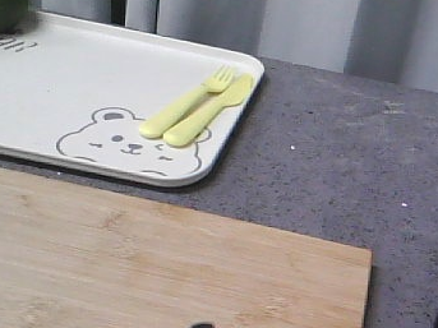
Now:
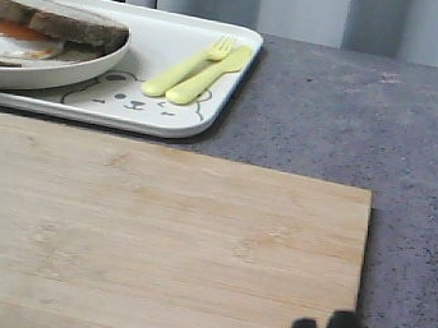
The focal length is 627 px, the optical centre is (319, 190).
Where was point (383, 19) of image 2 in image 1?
[387, 43]
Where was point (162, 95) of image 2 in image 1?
[160, 136]
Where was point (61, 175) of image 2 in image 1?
[55, 241]
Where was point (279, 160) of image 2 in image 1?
[278, 210]
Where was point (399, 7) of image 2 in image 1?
[403, 30]
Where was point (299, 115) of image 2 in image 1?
[299, 155]
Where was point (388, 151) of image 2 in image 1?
[390, 196]
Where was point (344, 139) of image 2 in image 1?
[345, 183]
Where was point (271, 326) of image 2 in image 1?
out of view
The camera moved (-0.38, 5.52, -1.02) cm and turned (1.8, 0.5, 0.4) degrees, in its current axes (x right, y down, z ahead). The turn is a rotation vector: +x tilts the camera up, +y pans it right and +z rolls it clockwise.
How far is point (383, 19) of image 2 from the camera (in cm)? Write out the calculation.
In image 1: (387, 43)
Lens distortion: small
Corrected for the turn = (387, 43) rotated by (-1.8, -0.5, -0.4) degrees = (380, 63)
Disparity in y = 63 − 19 = 44 px
Pixels from centre = 63 − 190 = -127 px
Depth = (focal length × move down − pixels from centre × move ahead) / disparity = (627 × 5.52 − (-127) × (-1.02)) / 44 = (3461.04 − 129.54) / 44 = 3331.5 / 44 = 75.7 cm
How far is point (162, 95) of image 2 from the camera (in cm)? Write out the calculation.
In image 1: (160, 136)
Lens distortion: small
Corrected for the turn = (160, 136) rotated by (-1.8, -0.5, -0.4) degrees = (154, 157)
Disparity in y = 157 − 95 = 62 px
Pixels from centre = 157 − 190 = -33 px
Depth = (focal length × move down − pixels from centre × move ahead) / disparity = (627 × 5.52 − (-33) × (-1.02)) / 62 = (3461.04 − 33.66) / 62 = 3427.38 / 62 = 55.3 cm
